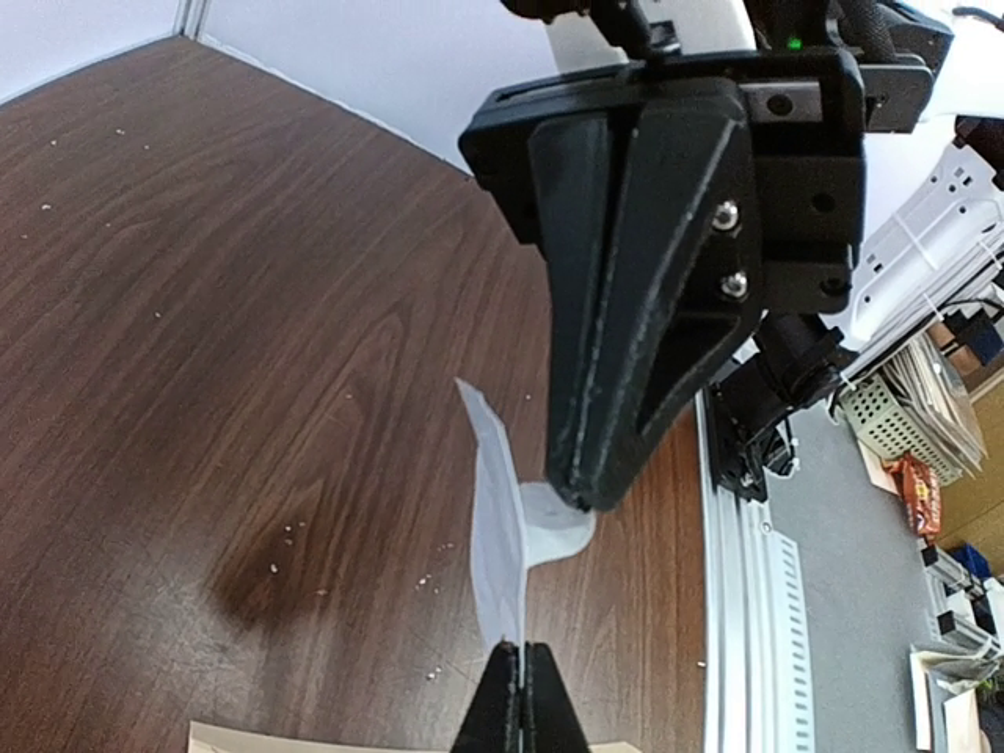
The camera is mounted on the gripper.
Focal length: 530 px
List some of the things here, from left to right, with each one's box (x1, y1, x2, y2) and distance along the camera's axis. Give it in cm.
1. beige plastic basket: [839, 373, 962, 485], 64.4 cm
2. paper stack: [882, 334, 987, 475], 58.0 cm
3. orange snack bag: [885, 453, 941, 543], 62.4 cm

